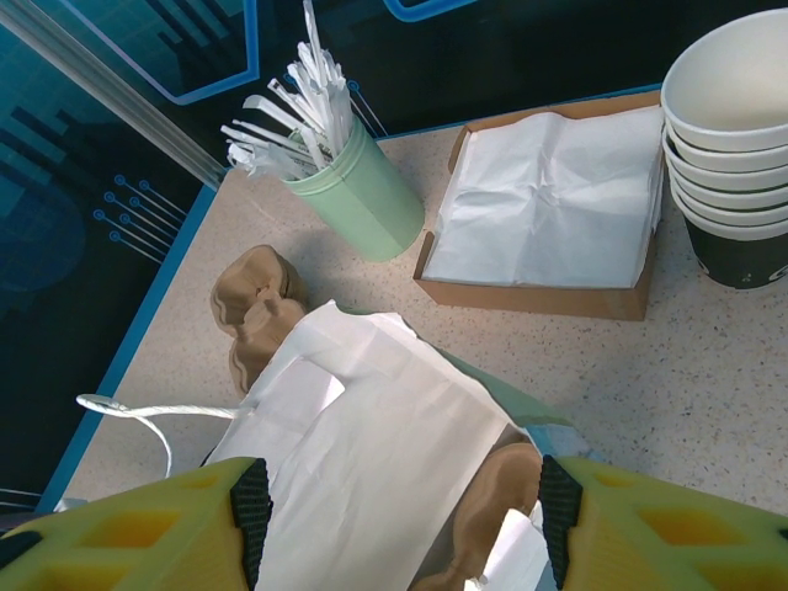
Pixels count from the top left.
Measured from the fingertips, the white bag near (369, 456) is 20.9 centimeters away.
